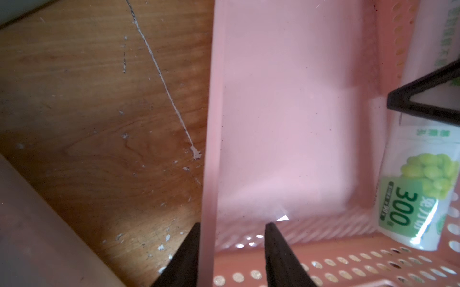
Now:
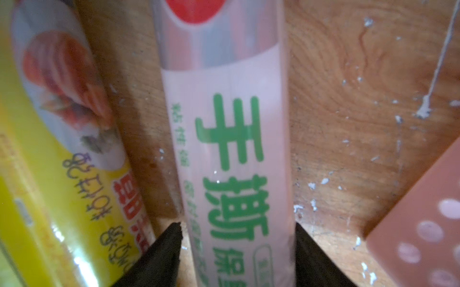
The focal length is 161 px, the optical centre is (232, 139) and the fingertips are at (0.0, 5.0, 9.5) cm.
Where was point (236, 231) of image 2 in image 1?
out of view
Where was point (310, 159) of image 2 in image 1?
[146, 232]
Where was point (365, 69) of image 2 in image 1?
[142, 158]
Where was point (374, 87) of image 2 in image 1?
[156, 163]
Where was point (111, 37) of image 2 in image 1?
out of view
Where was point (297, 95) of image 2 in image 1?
[106, 203]
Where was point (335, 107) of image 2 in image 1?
[140, 191]
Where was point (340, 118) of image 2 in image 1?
[148, 194]
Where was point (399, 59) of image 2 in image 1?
[159, 141]
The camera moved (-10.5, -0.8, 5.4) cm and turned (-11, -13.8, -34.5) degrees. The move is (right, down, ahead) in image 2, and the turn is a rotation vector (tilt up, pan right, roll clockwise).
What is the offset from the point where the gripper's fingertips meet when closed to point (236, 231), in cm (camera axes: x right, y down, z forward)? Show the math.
Match in image 1: out of view, so can't triangulate
Depth ≈ 5.3 cm
Right of the camera ≈ 0.2 cm
Down from the camera ≈ 2.9 cm
From the fingertips = (right, down, depth) − fingertips = (0.2, 2.9, 5.3) − (0.0, 5.0, 9.5) = (0.2, -2.1, -4.2) cm
Would closing now pinch that exact spot? no
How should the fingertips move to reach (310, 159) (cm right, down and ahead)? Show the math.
Match in image 1: (146, 232)
Lens distortion: small
Corrected for the turn = (146, 232) rotated by (11, 13.8, 34.5) degrees = (170, 146)
Parallax in x = 170 − 310 = -140 px
Pixels from centre = 170 − 232 = -62 px
Depth = (focal length × move right − pixels from centre × move ahead) ÷ parallax = (161 × (-10.5) − (-62) × 5.4) ÷ (-140) = (-1690.5 − (-334.8)) ÷ (-140) = -1355.7 ÷ (-140) = 9.7 cm
Right of the camera = (x − centre x) × depth ÷ focal length = (310 − 232) × 9.7 ÷ 161 = 4.7 cm
Down from the camera = (y − centre y) × depth ÷ focal length = (159 − 139) × 9.7 ÷ 161 = 1.2 cm
From the fingertips = (right, down, depth) − fingertips = (4.7, 1.2, 9.7) − (0.0, 5.0, 9.5) = (4.7, -3.8, 0.2) cm
Would closing now pinch that exact spot? no
